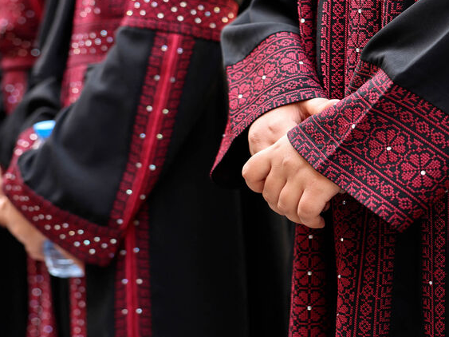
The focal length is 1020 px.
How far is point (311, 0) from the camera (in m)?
1.068
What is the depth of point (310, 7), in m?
1.066
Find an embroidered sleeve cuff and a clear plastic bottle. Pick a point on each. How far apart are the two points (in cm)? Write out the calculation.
Embroidered sleeve cuff: pixel (389, 149), depth ≈ 91.0 cm
Clear plastic bottle: pixel (49, 247), depth ≈ 132.5 cm
Difference across the image ≈ 41.4 cm
Depth difference = 132.5 - 91.0 = 41.5 cm
Total distance = √(difference across the image² + depth difference²) = √(41.4² + 41.5²) = 58.6 cm
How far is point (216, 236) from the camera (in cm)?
124.6
